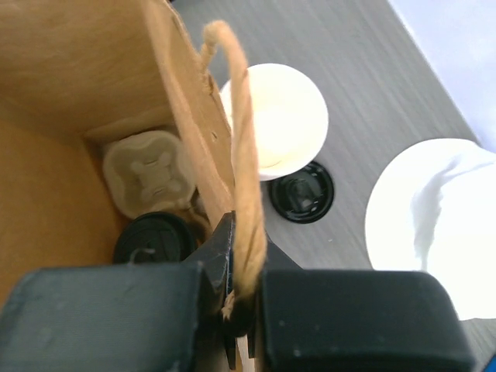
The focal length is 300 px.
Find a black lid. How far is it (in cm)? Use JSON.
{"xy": [302, 195], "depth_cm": 42.6}
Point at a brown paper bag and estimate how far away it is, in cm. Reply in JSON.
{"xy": [88, 65], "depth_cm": 23.0}
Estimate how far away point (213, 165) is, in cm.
18.0
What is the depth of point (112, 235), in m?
0.337
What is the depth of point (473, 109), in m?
0.426
